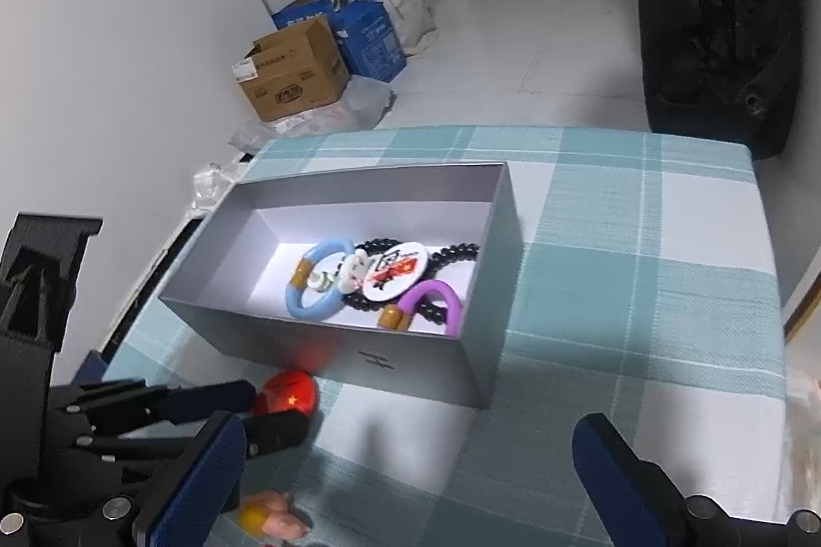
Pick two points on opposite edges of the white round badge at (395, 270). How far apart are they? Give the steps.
Actual size ≈ 4.2 cm
Endpoints: (364, 295), (425, 247)
Size in the image = sqrt((425 - 364)^2 + (295 - 247)^2) = 78 px
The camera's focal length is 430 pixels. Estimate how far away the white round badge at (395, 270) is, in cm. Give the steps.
Distance from the camera = focal length * actual size / size in the image = 430 * 4.2 / 78 = 23.2 cm
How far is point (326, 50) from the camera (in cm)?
103.6
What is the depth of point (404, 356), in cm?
16.3
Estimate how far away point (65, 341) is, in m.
0.817
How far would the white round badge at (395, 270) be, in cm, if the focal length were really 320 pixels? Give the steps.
Distance from the camera = focal length * actual size / size in the image = 320 * 4.2 / 78 = 17.2 cm
